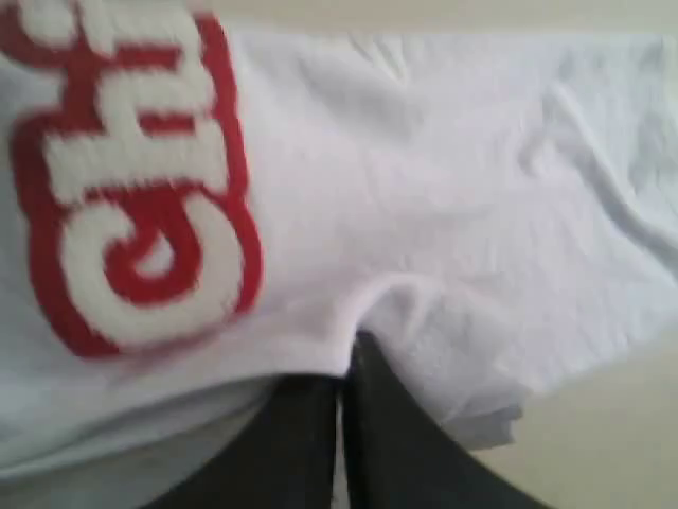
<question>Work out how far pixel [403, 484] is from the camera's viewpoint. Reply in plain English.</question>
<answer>Approximately 2.5 in.</answer>
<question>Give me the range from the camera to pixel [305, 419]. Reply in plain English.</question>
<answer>3.1 in, roughly.</answer>
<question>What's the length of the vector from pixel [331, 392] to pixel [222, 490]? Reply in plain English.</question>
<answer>approx 1.4 in</answer>
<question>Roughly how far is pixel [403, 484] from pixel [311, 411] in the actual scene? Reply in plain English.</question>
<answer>approx 0.9 in</answer>
